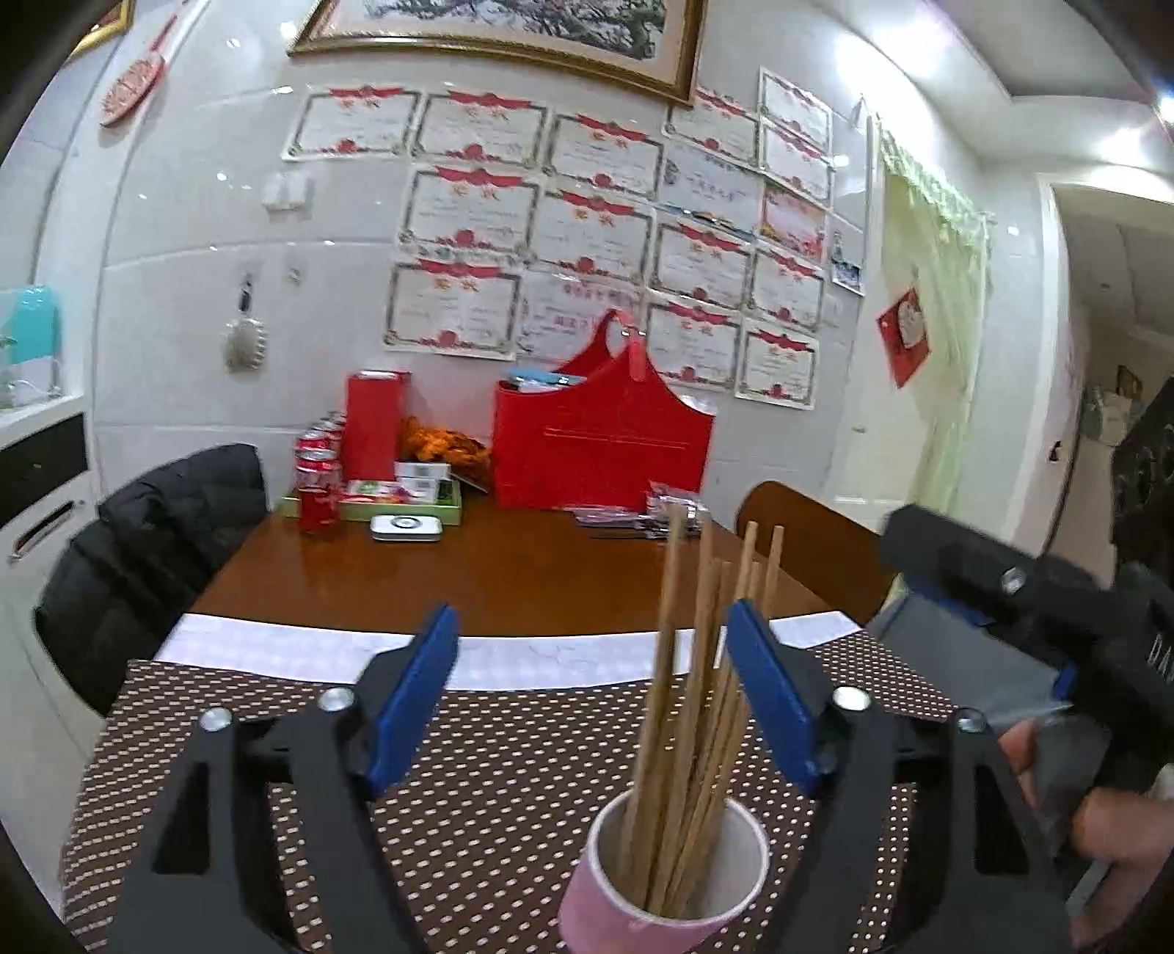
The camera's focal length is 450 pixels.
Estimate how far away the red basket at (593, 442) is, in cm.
82.2
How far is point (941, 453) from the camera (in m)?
1.546
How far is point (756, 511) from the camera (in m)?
0.969
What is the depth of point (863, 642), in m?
0.491
